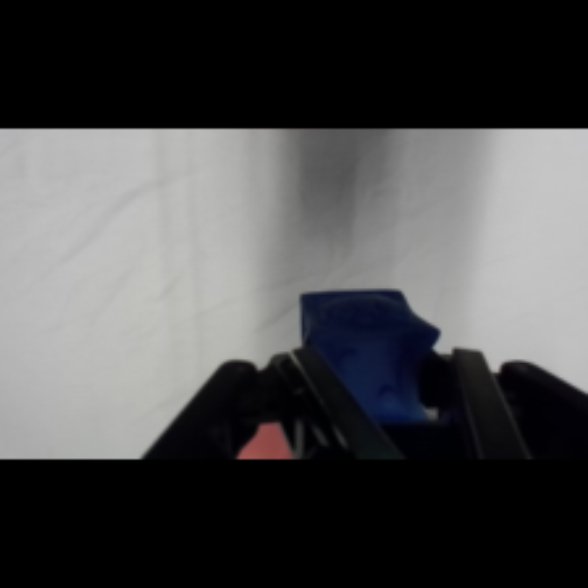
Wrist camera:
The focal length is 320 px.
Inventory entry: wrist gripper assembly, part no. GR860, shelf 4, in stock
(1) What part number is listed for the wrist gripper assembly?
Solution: GR860
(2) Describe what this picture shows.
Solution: A black gripper holds a dark blue object in front of a wrinkled white cloth-like surface with a soft grey shadow, and a bit of pink shows at the bottom.
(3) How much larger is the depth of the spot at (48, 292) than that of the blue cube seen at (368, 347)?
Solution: ~27.7 cm
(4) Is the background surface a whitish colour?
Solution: Yes, it's whitish.
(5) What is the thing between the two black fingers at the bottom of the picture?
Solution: It is a dark blue block-like object with a curved, notched side.
